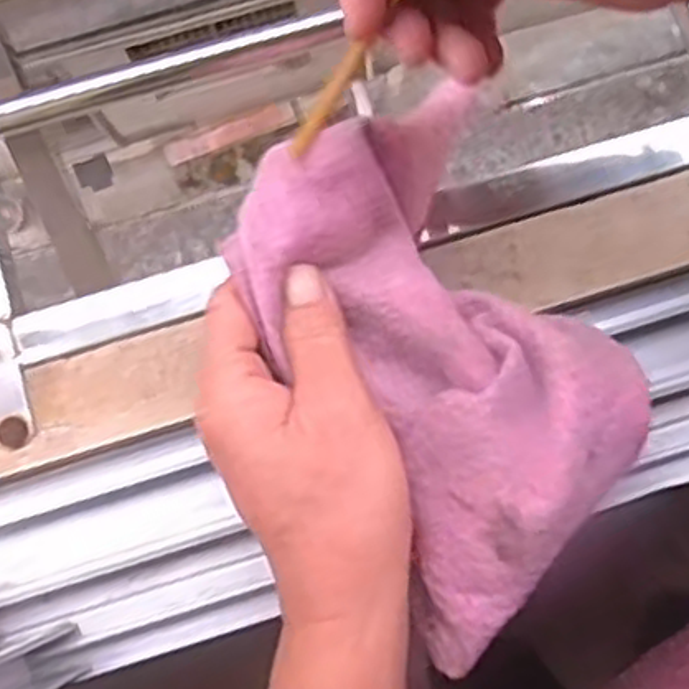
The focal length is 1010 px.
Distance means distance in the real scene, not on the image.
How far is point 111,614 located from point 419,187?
0.707 ft

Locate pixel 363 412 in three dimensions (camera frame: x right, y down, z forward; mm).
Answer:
(7, 23, 343)

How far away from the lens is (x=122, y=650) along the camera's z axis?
16.60 inches

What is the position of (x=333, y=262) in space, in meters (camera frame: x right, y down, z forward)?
(-0.004, -0.031, 0.386)

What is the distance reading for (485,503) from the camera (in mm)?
353

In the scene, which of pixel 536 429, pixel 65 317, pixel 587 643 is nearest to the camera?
pixel 536 429

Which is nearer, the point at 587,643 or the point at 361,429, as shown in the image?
the point at 361,429

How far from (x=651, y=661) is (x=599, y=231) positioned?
0.609 feet

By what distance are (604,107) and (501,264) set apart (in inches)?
52.05

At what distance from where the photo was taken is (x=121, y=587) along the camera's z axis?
434mm

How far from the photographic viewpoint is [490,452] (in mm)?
350

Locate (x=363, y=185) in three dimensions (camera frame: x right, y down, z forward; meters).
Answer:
(0.007, -0.061, 0.383)

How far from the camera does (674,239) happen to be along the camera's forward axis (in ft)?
1.487

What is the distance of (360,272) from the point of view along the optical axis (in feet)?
1.253

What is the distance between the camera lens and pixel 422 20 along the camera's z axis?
0.321 m

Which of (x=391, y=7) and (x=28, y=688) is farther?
(x=28, y=688)

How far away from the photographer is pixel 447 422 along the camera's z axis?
0.356 meters

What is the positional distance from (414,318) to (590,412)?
7.2 cm

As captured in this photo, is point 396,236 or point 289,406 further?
point 396,236

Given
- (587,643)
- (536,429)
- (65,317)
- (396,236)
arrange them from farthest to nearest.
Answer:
(587,643) > (65,317) > (396,236) > (536,429)

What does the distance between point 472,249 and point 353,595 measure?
0.578ft

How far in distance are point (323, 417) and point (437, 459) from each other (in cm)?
4.7

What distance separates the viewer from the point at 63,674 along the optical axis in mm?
415
